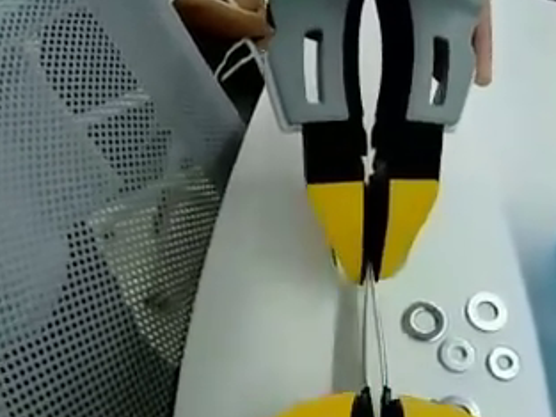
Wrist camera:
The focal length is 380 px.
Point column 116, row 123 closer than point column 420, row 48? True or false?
False.
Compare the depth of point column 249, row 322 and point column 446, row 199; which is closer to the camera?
Point column 249, row 322.
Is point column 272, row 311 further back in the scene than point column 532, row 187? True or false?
False.
